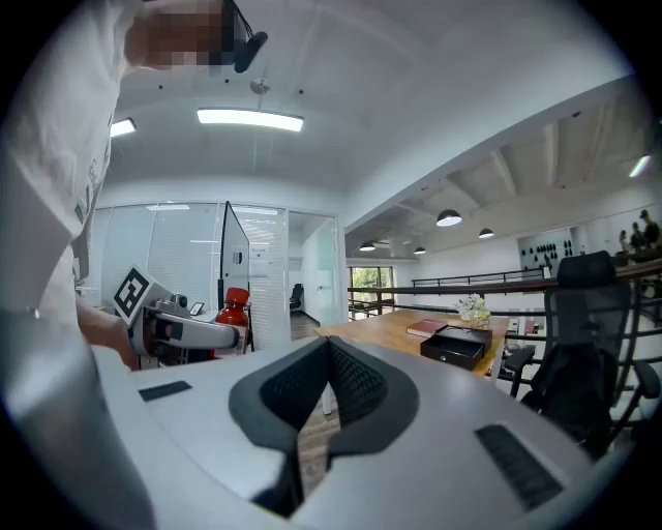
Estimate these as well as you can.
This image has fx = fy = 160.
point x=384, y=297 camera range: 23.7 feet
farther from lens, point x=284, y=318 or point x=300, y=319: point x=300, y=319
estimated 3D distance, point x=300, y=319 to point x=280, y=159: 13.5 feet
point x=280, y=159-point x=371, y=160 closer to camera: point x=371, y=160
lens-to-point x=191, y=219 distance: 6.2 feet
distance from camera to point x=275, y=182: 8.3 feet
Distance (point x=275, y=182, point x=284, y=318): 7.6 feet
